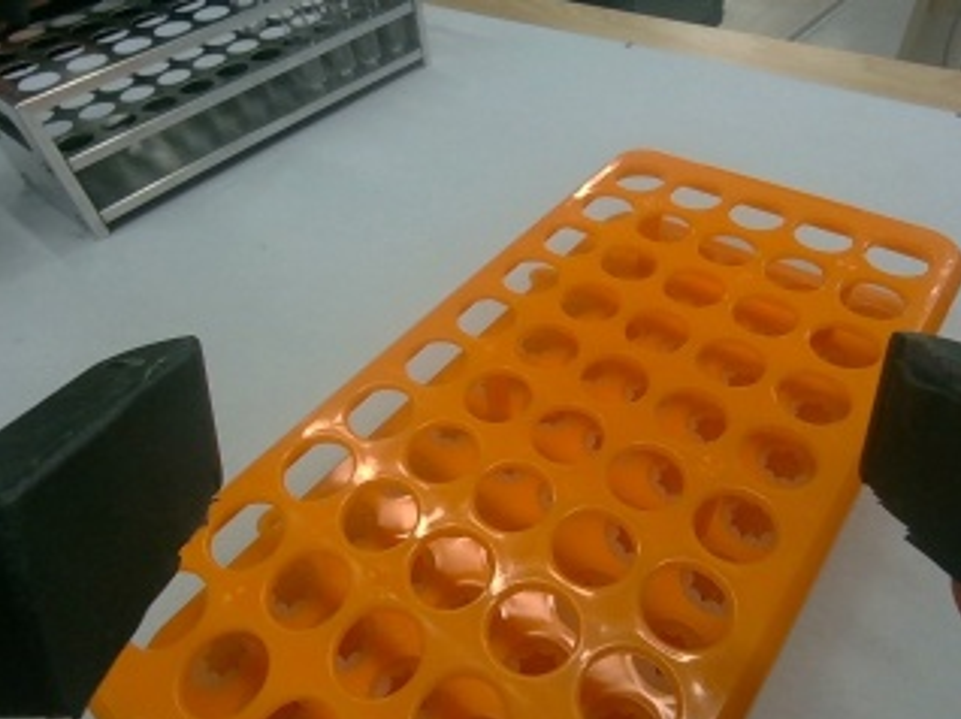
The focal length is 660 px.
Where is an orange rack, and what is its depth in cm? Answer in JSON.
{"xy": [518, 548], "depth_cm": 14.6}
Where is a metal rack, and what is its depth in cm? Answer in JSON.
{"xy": [134, 89], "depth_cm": 33.2}
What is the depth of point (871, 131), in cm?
34.0
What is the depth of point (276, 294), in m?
0.293
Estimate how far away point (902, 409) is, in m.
0.078
